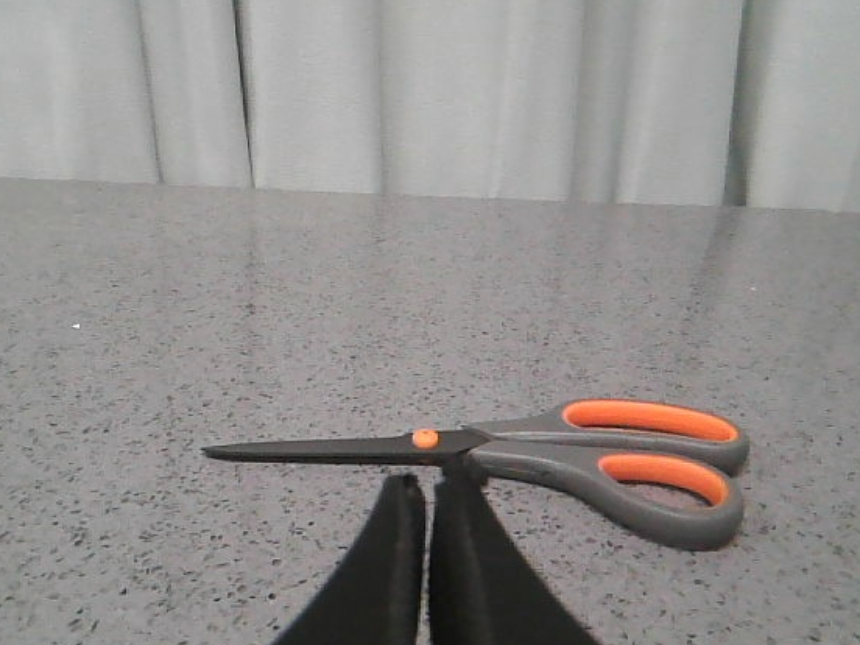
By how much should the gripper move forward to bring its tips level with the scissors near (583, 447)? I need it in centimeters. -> 15.4
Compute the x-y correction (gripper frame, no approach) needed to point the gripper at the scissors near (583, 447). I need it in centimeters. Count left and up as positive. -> -6.0, -7.7
